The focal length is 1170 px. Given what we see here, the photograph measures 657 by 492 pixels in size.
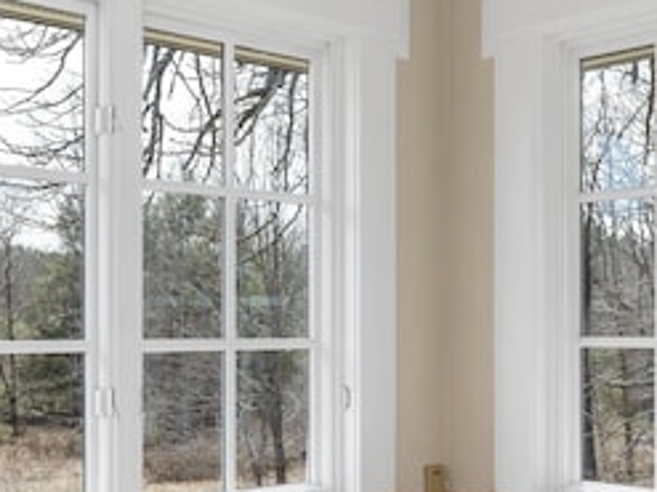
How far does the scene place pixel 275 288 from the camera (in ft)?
10.7

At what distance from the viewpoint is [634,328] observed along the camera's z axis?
3099 mm

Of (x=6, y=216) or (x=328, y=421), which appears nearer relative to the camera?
(x=6, y=216)

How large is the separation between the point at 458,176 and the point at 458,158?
0.06 meters

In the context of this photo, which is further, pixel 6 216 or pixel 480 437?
pixel 480 437

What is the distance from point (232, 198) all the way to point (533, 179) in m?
0.83

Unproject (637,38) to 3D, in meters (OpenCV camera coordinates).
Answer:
(0.84, -0.56, 3.14)

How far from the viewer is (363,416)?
3290 millimetres

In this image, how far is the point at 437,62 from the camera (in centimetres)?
354

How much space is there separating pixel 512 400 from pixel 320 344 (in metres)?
0.57

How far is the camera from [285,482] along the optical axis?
3.26 m

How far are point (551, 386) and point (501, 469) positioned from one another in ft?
0.95

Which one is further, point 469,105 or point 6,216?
point 469,105

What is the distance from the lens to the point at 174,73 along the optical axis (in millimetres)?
3086

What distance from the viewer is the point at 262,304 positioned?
10.6 ft

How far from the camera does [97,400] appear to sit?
288 centimetres

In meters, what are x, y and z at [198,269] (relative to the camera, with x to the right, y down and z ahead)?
(-0.33, 0.06, 3.09)

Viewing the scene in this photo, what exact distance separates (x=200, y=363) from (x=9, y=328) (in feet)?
1.70

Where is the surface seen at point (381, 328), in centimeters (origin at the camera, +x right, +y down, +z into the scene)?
(15, 24, 334)

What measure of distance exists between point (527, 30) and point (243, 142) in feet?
2.81

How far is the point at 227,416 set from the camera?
10.2 feet
